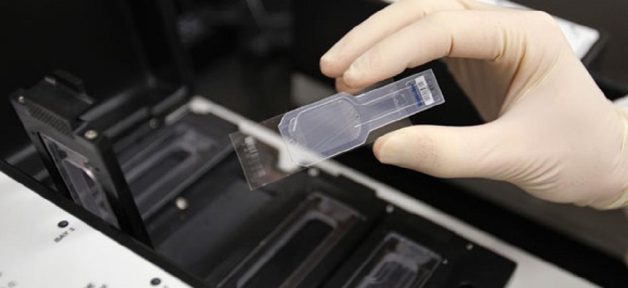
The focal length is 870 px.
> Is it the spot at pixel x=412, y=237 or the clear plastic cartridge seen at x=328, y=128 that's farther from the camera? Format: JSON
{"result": "spot at pixel x=412, y=237"}
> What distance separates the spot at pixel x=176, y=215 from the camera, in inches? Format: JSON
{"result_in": 16.1}
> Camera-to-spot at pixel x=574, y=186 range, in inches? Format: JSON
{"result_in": 14.8}
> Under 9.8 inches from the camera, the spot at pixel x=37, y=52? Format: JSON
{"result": false}
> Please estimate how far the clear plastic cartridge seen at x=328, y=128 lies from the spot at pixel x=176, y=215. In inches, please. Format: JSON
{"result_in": 4.2}
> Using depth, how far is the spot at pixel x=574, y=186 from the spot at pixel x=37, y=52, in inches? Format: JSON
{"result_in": 10.0}
